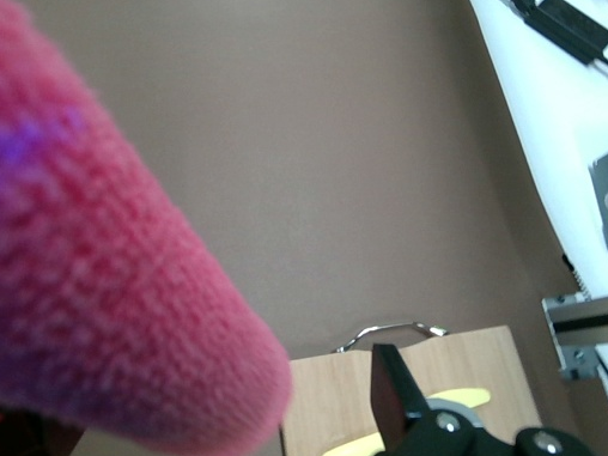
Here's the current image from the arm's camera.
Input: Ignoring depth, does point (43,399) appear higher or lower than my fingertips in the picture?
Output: lower
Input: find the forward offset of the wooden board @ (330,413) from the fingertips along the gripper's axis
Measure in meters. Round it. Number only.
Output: 0.23
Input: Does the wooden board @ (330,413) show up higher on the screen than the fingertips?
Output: no
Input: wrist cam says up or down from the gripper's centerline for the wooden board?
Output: down
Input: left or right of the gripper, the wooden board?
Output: right
